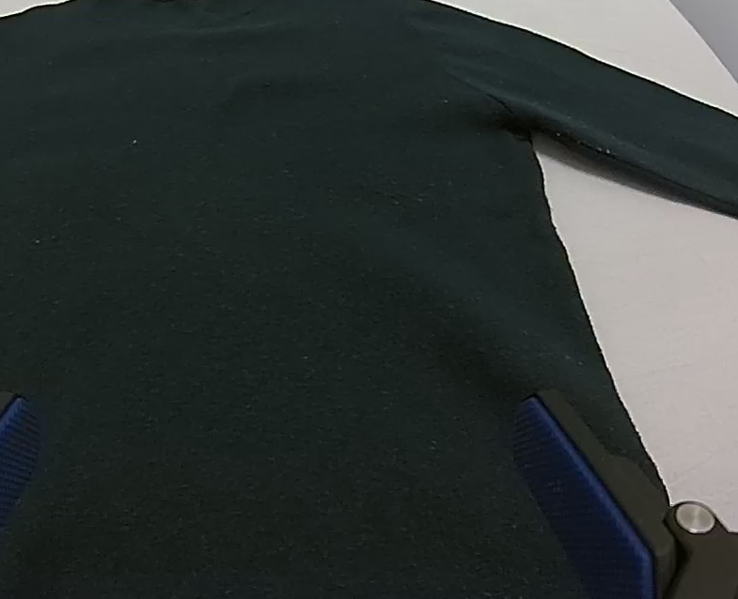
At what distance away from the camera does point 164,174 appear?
0.312m

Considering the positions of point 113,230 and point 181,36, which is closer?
point 113,230

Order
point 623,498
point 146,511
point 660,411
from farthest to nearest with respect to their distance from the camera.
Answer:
point 660,411, point 146,511, point 623,498

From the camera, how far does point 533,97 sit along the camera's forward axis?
15.41 inches

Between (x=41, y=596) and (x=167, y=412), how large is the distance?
102 mm

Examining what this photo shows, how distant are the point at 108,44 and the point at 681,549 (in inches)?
18.28

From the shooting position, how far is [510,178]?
0.345m

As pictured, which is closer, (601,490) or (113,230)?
(601,490)

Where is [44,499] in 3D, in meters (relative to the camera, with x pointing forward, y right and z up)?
(0.206, -0.133, -0.091)

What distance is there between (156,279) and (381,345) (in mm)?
117

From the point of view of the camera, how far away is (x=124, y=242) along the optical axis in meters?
0.284

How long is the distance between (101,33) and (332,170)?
247 mm

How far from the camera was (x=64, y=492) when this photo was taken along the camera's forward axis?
0.210 meters

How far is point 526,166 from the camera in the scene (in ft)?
1.161

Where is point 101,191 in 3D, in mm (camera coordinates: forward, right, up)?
(301, -154, 61)

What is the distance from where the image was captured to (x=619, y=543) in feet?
0.257

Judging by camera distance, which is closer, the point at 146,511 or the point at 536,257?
the point at 146,511

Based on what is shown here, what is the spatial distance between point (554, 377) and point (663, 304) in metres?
0.108

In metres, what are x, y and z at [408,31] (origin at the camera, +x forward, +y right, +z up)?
(0.419, 0.037, 0.210)

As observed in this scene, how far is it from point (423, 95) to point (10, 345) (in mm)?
303

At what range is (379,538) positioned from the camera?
0.222 meters

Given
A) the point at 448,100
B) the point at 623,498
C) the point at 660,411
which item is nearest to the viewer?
the point at 623,498

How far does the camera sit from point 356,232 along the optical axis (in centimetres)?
30.7
